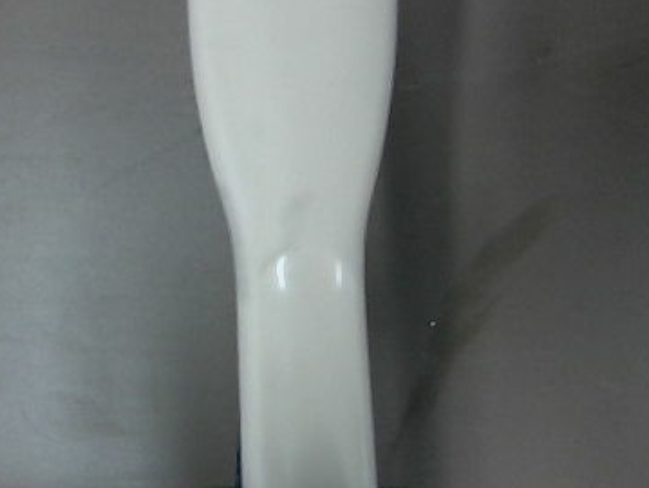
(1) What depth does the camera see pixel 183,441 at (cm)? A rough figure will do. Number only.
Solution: 31
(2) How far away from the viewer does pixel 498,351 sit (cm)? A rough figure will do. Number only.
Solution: 32
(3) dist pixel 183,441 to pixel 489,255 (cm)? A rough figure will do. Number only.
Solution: 13
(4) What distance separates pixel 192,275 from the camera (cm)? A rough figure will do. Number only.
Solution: 31
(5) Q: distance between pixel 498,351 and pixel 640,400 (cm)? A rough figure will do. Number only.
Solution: 6
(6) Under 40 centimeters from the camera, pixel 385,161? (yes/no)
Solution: Yes.
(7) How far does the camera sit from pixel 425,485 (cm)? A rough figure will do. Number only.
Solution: 32
